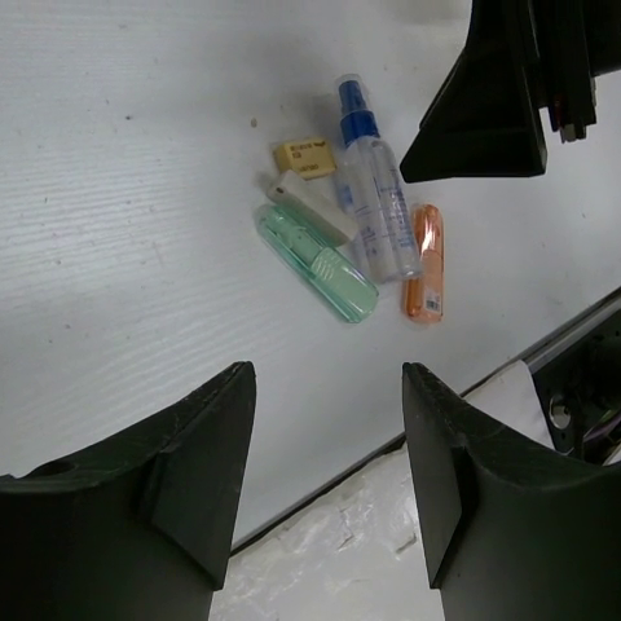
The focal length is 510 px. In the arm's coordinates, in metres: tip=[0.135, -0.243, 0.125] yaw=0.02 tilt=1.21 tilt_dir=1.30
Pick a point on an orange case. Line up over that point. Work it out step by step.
Orange case: at (424, 263)
Going straight down, the gripper lands at: (185, 397)
Gap right in the picture ≈ 0.155 m
Gap up in the picture ≈ 0.095 m
Picture right, in the arm's axes = (cos(yaw), sin(yaw)) = (cos(0.02), sin(0.02)) = (1.000, 0.020)
Picture up, in the arm's axes = (-sin(yaw), cos(yaw)) = (-0.020, 1.000)
Move = gap right * picture right + gap up * picture up = 0.155 * (1.000, 0.020) + 0.095 * (-0.020, 1.000) = (0.153, 0.098) m
New position = tip + move = (0.135, -0.243) + (0.153, 0.098) = (0.288, -0.145) m
Distance to move = sqrt(0.153^2 + 0.098^2) = 0.182 m
Lined up before moving (within 0.02 m)? 0.182 >= 0.02, so no
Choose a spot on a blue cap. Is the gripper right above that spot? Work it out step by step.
Blue cap: at (359, 126)
Going straight down, the gripper lands at: (185, 397)
Gap right in the picture ≈ 0.088 m
Gap up in the picture ≈ 0.166 m
Picture right, in the arm's axes = (cos(yaw), sin(yaw)) = (cos(0.02), sin(0.02)) = (1.000, 0.020)
Picture up, in the arm's axes = (-sin(yaw), cos(yaw)) = (-0.020, 1.000)
Move = gap right * picture right + gap up * picture up = 0.088 * (1.000, 0.020) + 0.166 * (-0.020, 1.000) = (0.085, 0.168) m
New position = tip + move = (0.135, -0.243) + (0.085, 0.168) = (0.220, -0.075) m
Distance to move = sqrt(0.085^2 + 0.168^2) = 0.188 m
Lined up (within 0.02 m)? 0.188 >= 0.02, so no
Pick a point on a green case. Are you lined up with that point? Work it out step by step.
Green case: at (316, 263)
Going straight down, the gripper lands at: (185, 397)
Gap right in the picture ≈ 0.066 m
Gap up in the picture ≈ 0.077 m
Picture right, in the arm's axes = (cos(yaw), sin(yaw)) = (cos(0.02), sin(0.02)) = (1.000, 0.020)
Picture up, in the arm's axes = (-sin(yaw), cos(yaw)) = (-0.020, 1.000)
Move = gap right * picture right + gap up * picture up = 0.066 * (1.000, 0.020) + 0.077 * (-0.020, 1.000) = (0.064, 0.078) m
New position = tip + move = (0.135, -0.243) + (0.064, 0.078) = (0.199, -0.165) m
Distance to move = sqrt(0.064^2 + 0.078^2) = 0.101 m
Lined up (within 0.02 m)? 0.101 >= 0.02, so no
